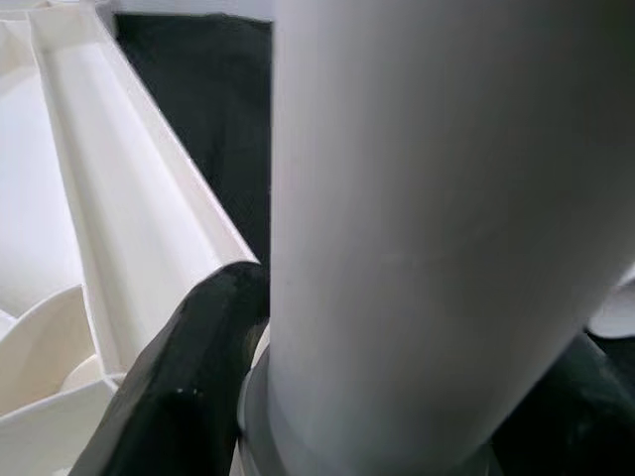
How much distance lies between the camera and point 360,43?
0.038 m

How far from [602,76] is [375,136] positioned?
0.069ft

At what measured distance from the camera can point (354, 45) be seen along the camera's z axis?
38 millimetres

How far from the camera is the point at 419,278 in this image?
47mm

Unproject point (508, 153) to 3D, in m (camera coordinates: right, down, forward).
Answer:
(0.019, -0.008, 0.039)

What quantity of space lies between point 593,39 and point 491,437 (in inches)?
2.25

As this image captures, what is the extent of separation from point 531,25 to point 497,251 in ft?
0.074

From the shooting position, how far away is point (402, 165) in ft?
0.135

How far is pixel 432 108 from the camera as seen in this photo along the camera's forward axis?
0.038 meters

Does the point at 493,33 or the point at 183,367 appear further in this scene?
the point at 183,367

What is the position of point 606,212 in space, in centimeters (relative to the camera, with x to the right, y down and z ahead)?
(3.1, -0.2, 4.3)

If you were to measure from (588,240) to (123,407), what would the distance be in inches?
2.53

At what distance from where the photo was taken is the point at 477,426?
0.190 ft

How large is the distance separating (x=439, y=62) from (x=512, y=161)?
12 mm

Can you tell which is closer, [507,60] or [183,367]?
[507,60]

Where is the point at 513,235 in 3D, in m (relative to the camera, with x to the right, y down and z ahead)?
(0.021, 0.000, 0.043)

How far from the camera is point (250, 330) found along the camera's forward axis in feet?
0.233

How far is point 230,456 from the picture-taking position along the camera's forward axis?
6.2cm

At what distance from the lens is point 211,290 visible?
0.071 metres

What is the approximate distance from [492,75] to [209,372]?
52 millimetres
